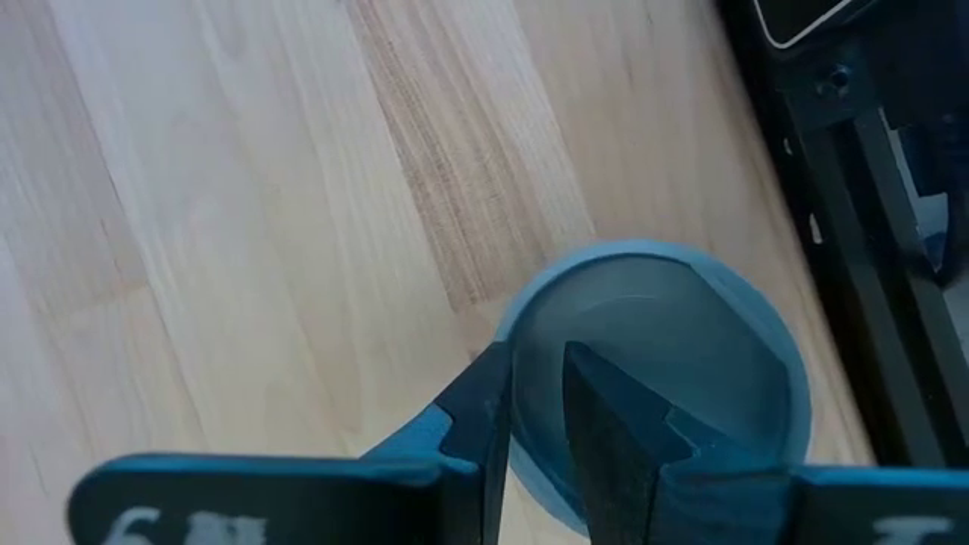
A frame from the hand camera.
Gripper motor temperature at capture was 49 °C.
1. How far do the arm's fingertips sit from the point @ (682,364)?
48 mm
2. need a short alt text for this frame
Gripper over a round blue-grey object
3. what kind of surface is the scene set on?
It's a light wooden surface made of joined strips.
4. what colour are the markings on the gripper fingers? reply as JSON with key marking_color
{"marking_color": "white"}
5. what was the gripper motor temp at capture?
49 °C
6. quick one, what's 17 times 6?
17 times 6 is 102.
